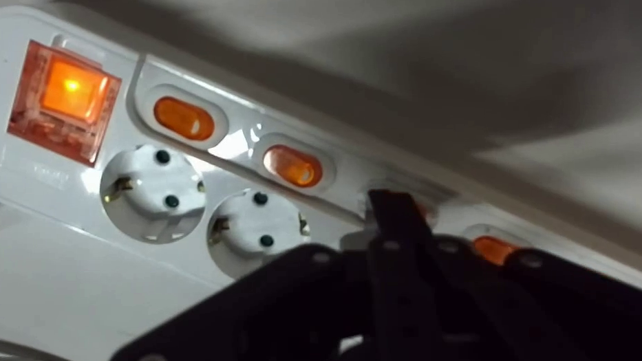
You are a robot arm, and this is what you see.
What distance is the large main switch seen at [71, 91] from the camera at? A rough figure will do. Tell me briefly.
=> It's about 171 mm away.
Determine whether point [559, 273] is located at a distance greater than 87 mm from the camera. True or false?
=> true
How far into the scene is point [353, 8], counting from the camera? A rough figure will do. Tell me briefly.
=> Somewhere near 196 mm.
Which object has the greater depth, point [389, 344] or point [222, 156]? Tell me briefly.
=> That's point [222, 156].
depth of point [81, 216]
A rough figure will do. Tell me briefly.
=> Looks like 189 mm.
Give the depth of point [538, 29] relative to the camera. A rough figure will do. Tell me briefly.
=> Point [538, 29] sits about 199 mm away.
